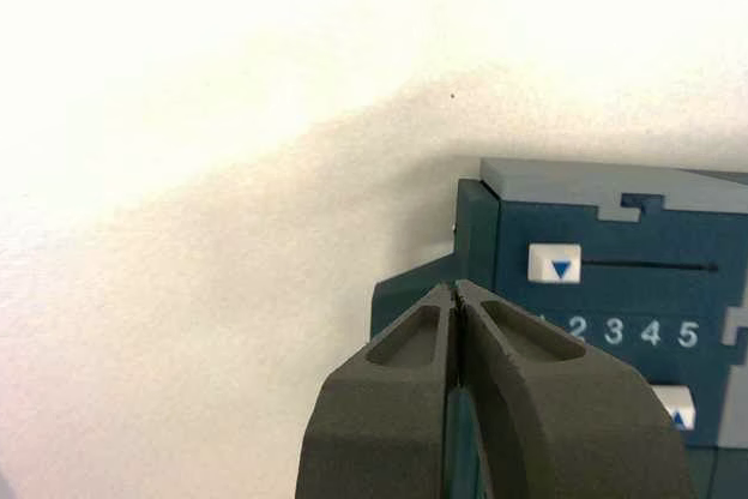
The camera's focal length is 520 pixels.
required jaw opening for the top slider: 0.020 m
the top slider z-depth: 0.197 m
